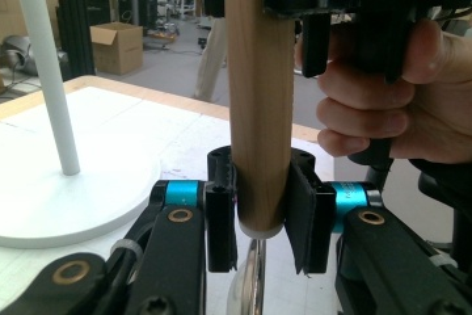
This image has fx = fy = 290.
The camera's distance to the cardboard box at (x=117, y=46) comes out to 232.3 centimeters.
